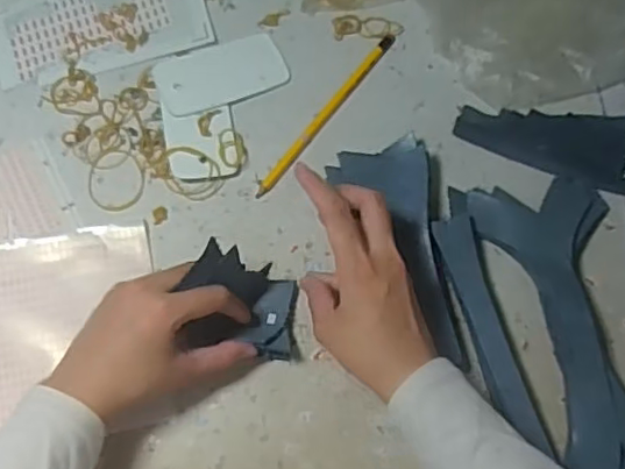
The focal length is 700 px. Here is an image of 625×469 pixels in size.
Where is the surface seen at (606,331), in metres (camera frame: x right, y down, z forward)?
(0.212, 0.070, 0.518)

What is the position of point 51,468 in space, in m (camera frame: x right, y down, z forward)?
(-0.145, 0.130, 0.382)

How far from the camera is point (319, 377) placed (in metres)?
0.493

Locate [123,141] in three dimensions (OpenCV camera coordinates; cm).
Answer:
(-14.8, -7.3, 54.6)

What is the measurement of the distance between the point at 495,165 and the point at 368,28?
0.518ft

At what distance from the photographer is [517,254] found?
0.526m

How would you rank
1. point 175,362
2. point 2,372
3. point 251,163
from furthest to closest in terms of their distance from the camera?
point 251,163 → point 2,372 → point 175,362

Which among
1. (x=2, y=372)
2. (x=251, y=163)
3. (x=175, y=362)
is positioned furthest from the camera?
(x=251, y=163)

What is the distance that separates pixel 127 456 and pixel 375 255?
8.54 inches

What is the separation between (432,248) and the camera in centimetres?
50.9

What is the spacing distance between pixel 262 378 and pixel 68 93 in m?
0.277

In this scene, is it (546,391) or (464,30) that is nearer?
(546,391)

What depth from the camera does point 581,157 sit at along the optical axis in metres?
0.554

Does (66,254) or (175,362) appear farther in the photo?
(66,254)

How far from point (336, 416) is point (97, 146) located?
0.901 ft

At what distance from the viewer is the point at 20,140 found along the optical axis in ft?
1.782

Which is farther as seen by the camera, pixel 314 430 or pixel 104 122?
pixel 104 122

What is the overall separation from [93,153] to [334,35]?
220 millimetres

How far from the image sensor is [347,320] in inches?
16.65

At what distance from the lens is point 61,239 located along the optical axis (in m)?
0.518

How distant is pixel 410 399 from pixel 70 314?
255mm

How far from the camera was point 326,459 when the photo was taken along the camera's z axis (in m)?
0.476

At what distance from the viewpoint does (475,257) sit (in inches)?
20.30
